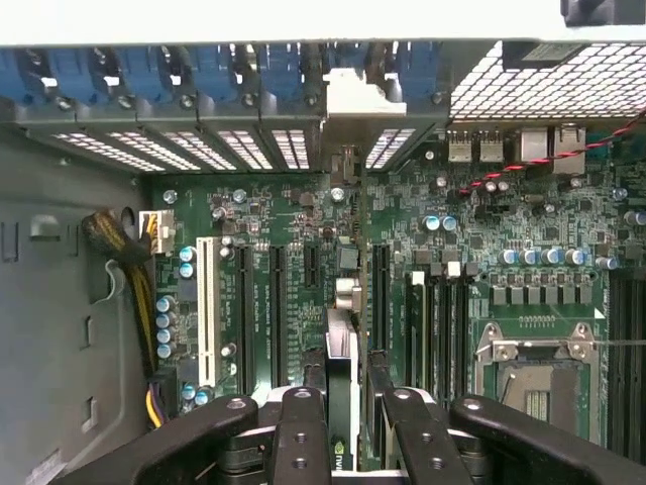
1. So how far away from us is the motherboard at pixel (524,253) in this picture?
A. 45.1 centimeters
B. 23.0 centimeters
B. 23.0 centimeters
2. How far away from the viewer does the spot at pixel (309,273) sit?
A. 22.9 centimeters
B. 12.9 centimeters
A. 22.9 centimeters
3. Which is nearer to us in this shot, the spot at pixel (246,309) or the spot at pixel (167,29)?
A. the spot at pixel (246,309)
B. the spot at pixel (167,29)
B. the spot at pixel (167,29)
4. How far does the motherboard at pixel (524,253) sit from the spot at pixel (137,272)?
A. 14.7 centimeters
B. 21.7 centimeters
B. 21.7 centimeters
